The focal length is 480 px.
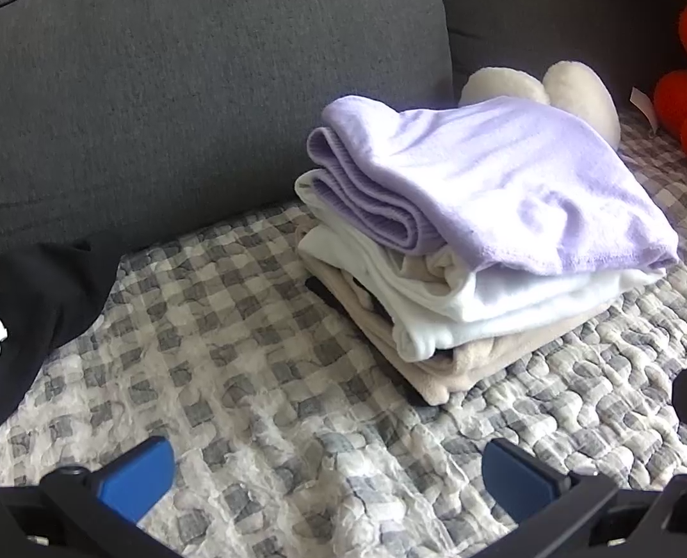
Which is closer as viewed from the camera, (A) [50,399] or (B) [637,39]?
(A) [50,399]

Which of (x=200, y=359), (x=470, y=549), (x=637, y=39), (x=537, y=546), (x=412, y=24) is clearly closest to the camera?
(x=537, y=546)

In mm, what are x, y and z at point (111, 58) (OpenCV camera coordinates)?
(-201, -202, 359)

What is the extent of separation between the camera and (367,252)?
26.8 centimetres

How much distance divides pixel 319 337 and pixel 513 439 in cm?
14.1

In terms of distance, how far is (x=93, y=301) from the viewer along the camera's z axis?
1.146 ft

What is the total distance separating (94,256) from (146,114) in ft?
0.431

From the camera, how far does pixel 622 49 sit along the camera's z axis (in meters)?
0.512

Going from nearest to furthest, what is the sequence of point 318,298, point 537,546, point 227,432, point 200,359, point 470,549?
point 537,546 → point 470,549 → point 227,432 → point 200,359 → point 318,298

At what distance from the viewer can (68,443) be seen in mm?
261

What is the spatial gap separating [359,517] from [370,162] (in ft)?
0.614

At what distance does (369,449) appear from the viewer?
0.247m

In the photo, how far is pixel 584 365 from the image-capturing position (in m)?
0.276

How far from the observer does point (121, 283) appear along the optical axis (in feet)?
1.239

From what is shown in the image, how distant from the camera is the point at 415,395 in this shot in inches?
10.78

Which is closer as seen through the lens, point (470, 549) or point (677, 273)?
point (470, 549)

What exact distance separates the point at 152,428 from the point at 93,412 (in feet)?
0.162

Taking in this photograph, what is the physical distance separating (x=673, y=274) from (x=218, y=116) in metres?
0.409

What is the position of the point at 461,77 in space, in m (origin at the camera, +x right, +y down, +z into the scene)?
(0.132, -0.229, 0.495)

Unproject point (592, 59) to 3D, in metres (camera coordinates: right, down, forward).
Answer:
(0.320, -0.291, 0.512)

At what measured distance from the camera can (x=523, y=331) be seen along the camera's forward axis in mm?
260

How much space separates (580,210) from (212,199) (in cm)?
30.0

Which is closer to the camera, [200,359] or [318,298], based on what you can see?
[200,359]
